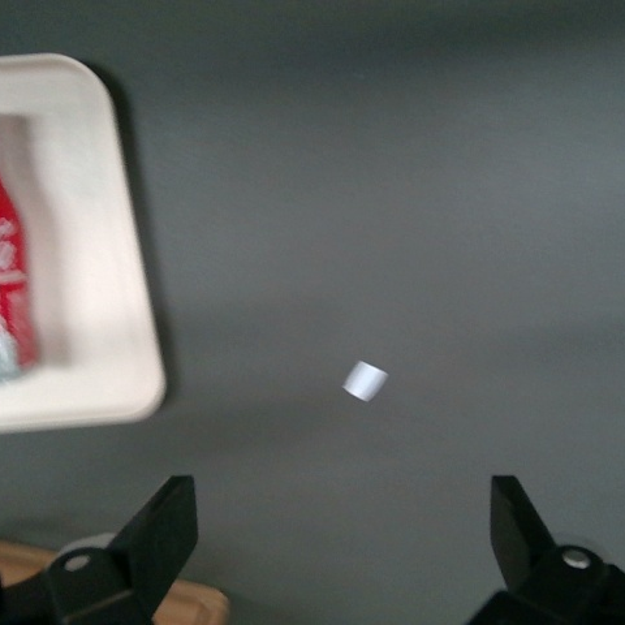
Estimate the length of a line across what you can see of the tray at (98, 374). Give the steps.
True span ≈ 27.5 cm
Edges: (55, 55), (55, 426)
Apparent span = 426 - 55 = 371 px
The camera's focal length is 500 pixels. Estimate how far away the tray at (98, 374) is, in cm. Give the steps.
Distance from the camera = focal length × true span / apparent span = 500 × 27.5 / 371 = 37.1 cm
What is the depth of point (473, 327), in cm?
40.0
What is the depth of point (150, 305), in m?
0.382
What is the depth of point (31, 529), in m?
0.417
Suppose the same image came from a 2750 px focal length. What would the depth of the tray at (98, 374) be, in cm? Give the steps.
Distance from the camera = focal length × true span / apparent span = 2750 × 27.5 / 371 = 203.8 cm
